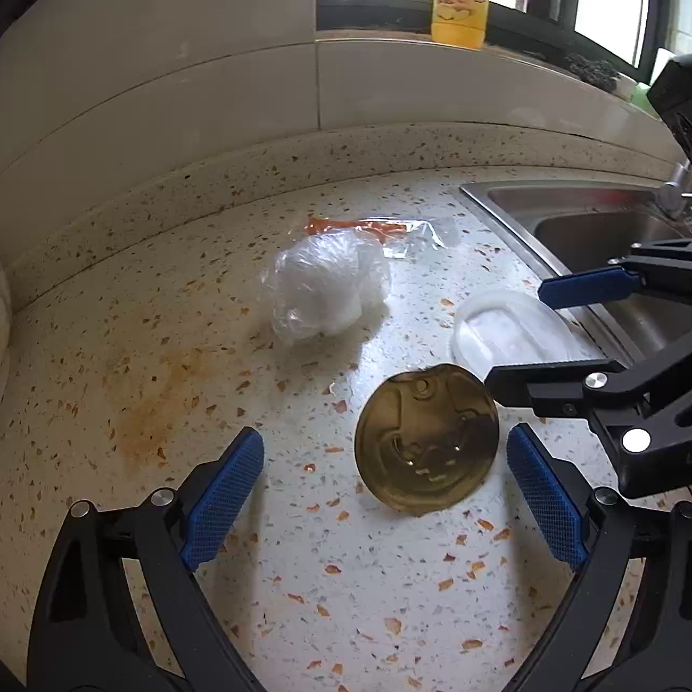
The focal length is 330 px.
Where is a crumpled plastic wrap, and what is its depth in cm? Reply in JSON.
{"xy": [326, 290], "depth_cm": 13.0}
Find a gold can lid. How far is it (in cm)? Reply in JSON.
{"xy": [427, 439], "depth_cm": 11.0}
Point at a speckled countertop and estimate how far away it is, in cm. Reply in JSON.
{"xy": [334, 586], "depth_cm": 9.2}
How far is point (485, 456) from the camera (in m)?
0.114
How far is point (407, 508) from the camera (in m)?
0.108
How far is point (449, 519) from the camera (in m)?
0.108
